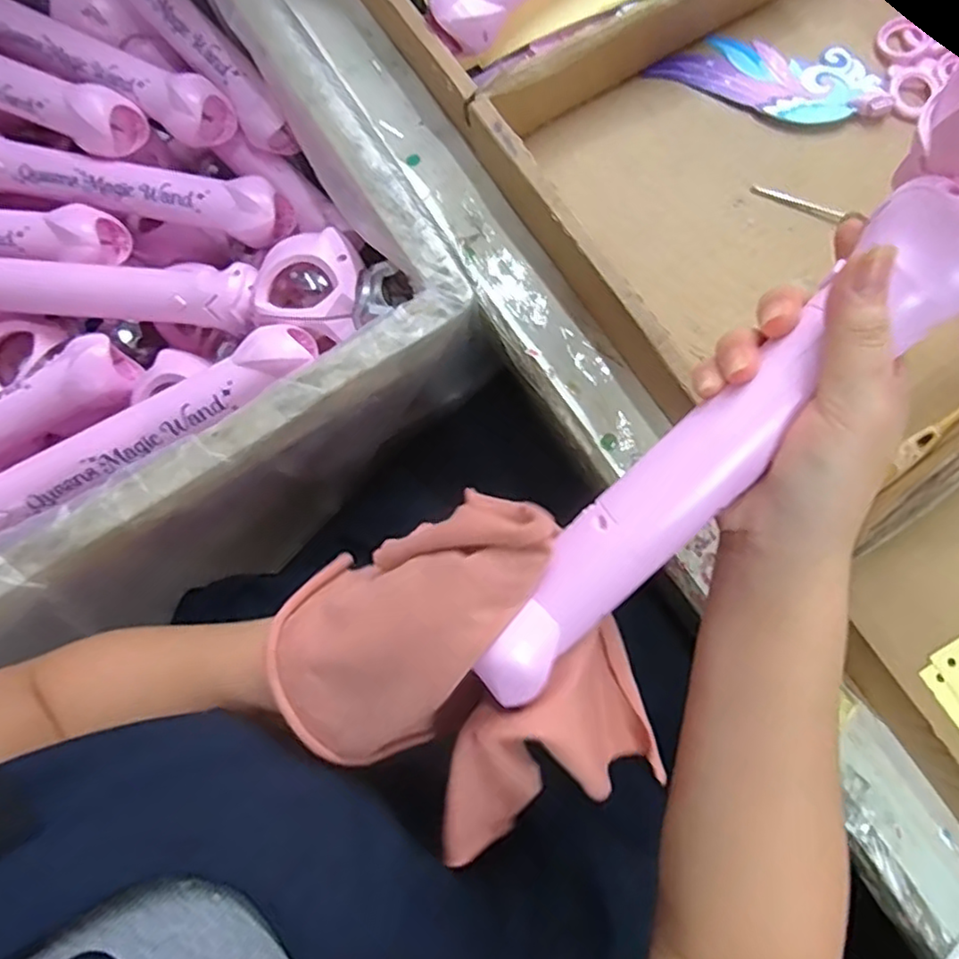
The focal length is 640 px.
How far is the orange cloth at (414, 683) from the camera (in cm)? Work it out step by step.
Opposite edges: (306, 744), (615, 618)
Actual size ≈ 14.7 cm
Size in pixels = sqrt((615 - 306)^2 + (744 - 618)^2) = 334 px
Depth = focal length * actual size / size in pixels = 640 * 14.7 / 334 = 28.2 cm
